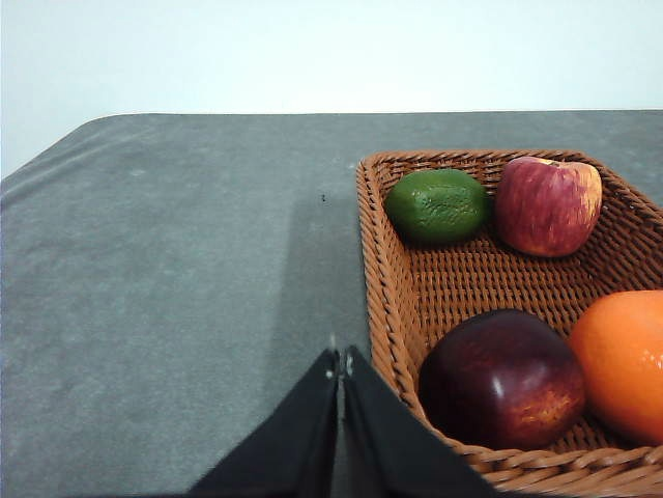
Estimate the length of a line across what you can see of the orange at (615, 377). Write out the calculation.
Physical span ~ 6.5 cm
Edges: (615, 293), (615, 429)
Apparent span = 429 - 293 = 136 px
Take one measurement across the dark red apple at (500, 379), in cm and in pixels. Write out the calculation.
Physical span ~ 6.8 cm
Edges: (419, 379), (582, 379)
Apparent span = 582 - 419 = 163 px
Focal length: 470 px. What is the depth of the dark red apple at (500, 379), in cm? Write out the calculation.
Distance = focal length * physical span / apparent span = 470 * 6.8 / 163 = 19.6 cm
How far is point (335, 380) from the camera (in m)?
0.106
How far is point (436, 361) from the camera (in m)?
0.209
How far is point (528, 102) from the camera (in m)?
0.711
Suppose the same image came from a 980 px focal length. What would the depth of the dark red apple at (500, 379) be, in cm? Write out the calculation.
Distance = focal length * physical span / apparent span = 980 * 6.8 / 163 = 40.9 cm
